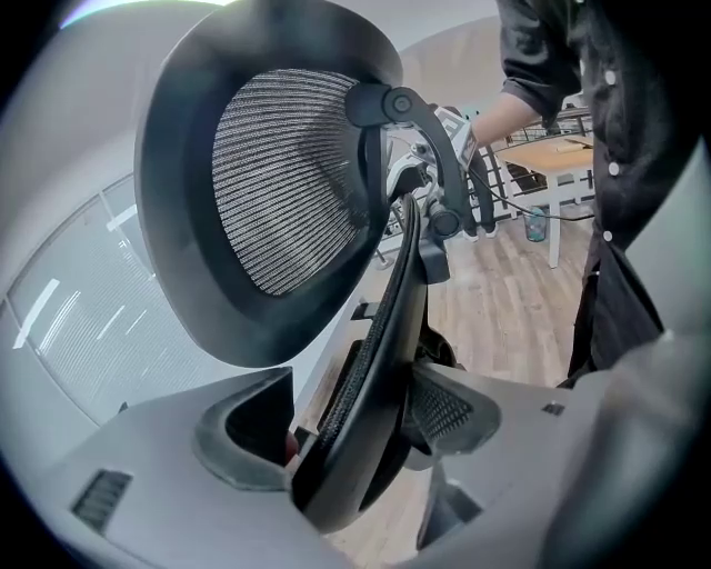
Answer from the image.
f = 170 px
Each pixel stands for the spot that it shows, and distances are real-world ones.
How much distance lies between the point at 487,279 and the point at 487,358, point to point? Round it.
roughly 25 in
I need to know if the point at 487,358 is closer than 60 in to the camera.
yes
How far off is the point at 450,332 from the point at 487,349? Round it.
roughly 10 in
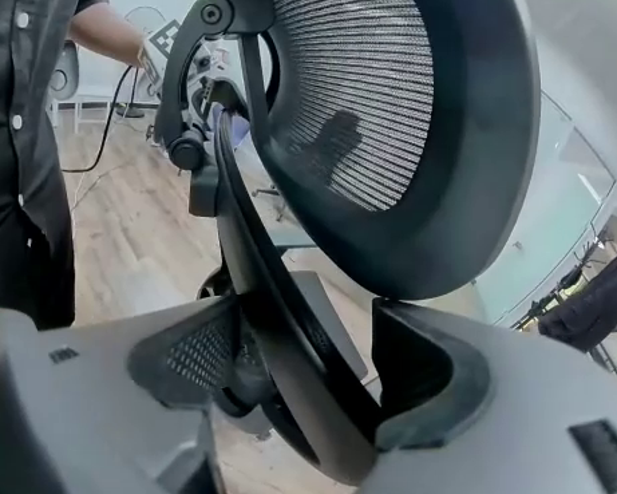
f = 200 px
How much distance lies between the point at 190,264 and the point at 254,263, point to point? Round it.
roughly 46 in
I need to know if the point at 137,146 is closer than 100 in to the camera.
yes
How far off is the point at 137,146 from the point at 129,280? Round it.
roughly 56 in
